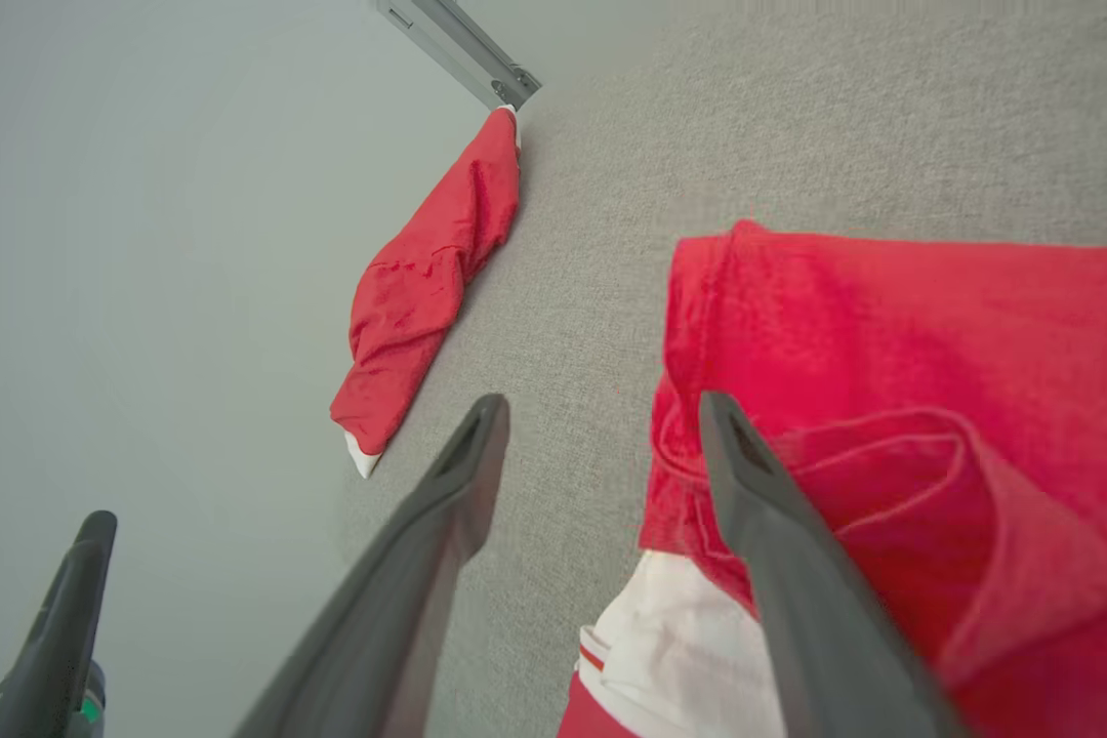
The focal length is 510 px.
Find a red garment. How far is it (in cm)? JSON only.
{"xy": [428, 262], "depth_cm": 37.6}
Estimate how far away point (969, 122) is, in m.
0.163
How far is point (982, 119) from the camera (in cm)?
16.1
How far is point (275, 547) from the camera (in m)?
0.741
